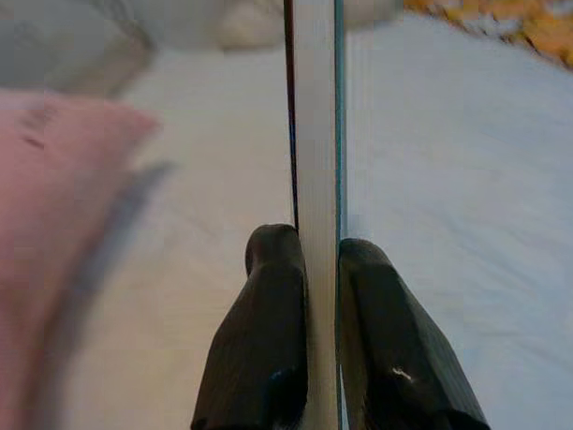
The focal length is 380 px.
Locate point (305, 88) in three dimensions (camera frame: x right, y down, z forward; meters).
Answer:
(0.004, -0.029, 0.086)

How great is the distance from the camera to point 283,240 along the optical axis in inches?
3.42

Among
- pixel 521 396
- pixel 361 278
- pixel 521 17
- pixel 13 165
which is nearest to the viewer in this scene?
pixel 361 278

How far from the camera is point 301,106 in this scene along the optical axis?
0.09m

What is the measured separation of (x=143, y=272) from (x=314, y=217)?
29.2 centimetres

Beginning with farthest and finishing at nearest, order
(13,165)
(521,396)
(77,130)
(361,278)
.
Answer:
(77,130), (13,165), (521,396), (361,278)

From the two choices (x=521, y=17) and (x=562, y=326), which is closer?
(x=562, y=326)

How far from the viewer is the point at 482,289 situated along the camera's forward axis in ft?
0.89

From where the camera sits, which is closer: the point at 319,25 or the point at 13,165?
the point at 319,25

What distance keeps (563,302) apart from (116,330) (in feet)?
1.05

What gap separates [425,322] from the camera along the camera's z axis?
2.64 inches

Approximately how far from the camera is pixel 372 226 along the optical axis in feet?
1.14

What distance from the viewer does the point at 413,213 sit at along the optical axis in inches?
13.99

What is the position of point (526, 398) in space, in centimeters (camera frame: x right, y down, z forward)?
(13.4, 10.2, 21.1)

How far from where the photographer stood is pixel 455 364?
0.06 meters

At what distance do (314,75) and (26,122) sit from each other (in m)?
0.31

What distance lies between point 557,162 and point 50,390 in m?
0.49

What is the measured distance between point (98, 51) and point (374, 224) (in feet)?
2.67

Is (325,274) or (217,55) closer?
(325,274)

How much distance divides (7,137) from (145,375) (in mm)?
204

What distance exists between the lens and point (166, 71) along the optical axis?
90.9cm

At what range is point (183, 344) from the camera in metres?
0.27

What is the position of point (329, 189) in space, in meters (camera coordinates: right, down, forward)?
(0.010, -0.006, 0.088)
